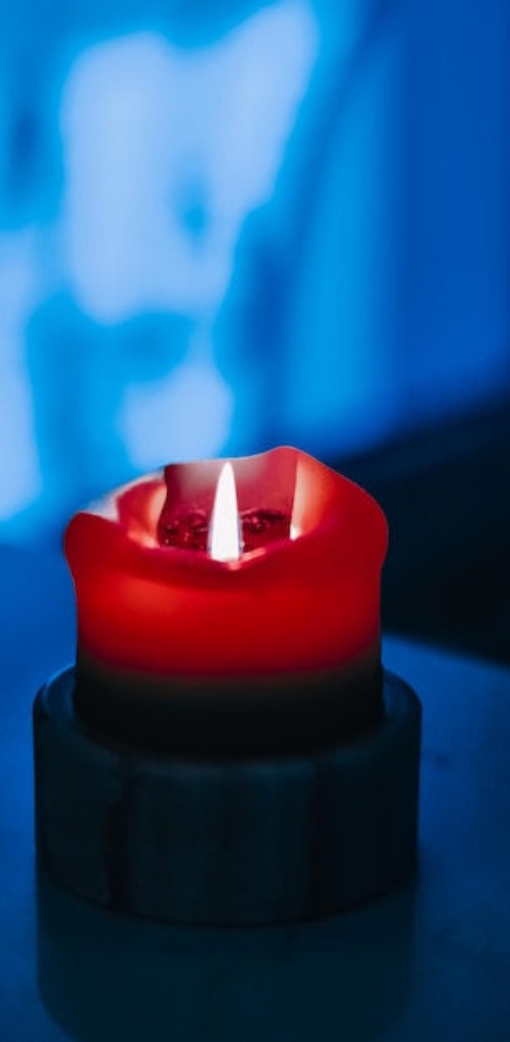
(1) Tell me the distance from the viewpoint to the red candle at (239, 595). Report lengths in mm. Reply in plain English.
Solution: The camera is 468 millimetres from the red candle at (239, 595).
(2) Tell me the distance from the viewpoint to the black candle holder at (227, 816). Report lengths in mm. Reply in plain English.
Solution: The camera is 465 millimetres from the black candle holder at (227, 816).
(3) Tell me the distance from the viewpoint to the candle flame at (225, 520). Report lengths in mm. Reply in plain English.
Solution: The camera is 492 millimetres from the candle flame at (225, 520).
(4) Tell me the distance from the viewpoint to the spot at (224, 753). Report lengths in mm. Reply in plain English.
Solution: The camera is 473 millimetres from the spot at (224, 753).
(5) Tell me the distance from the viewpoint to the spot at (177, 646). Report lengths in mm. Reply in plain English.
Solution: The camera is 472 millimetres from the spot at (177, 646).
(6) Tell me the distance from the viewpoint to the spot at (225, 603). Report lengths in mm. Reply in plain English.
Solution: The camera is 469 millimetres from the spot at (225, 603).
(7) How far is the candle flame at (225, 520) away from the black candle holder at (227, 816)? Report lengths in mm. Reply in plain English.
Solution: The distance is about 74 millimetres.
